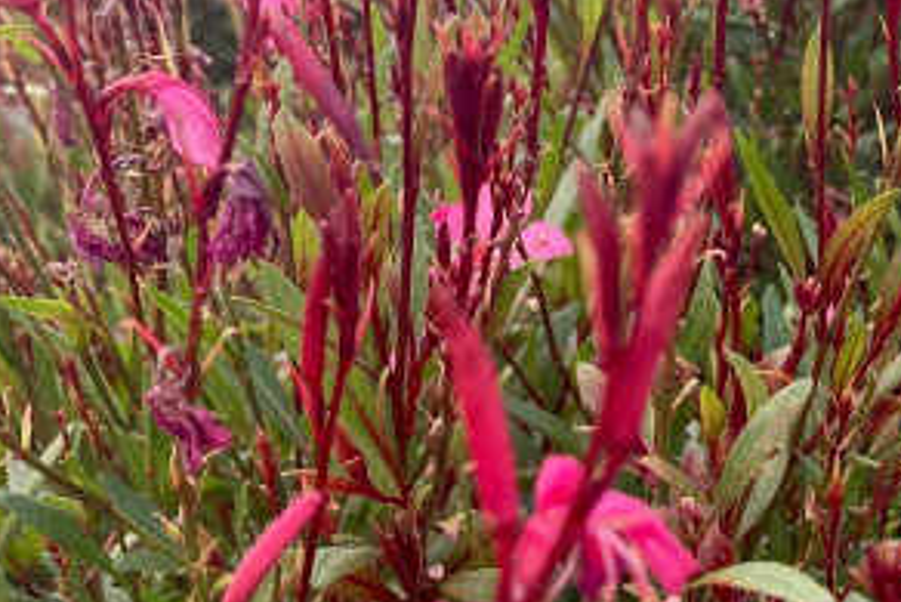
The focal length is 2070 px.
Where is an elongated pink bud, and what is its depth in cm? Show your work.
Position in the image: (482, 421)
Endpoints: (448, 291), (504, 563)
Span in the image = sqrt((504 - 448)**2 + (563 - 291)**2) = 278 px
True span ~ 2.4 cm
Distance from the camera = focal length * true span / span in the image = 2070 * 2.4 / 278 = 17.9 cm
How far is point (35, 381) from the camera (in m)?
0.364
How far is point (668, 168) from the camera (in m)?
0.168
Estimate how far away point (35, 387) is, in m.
0.363
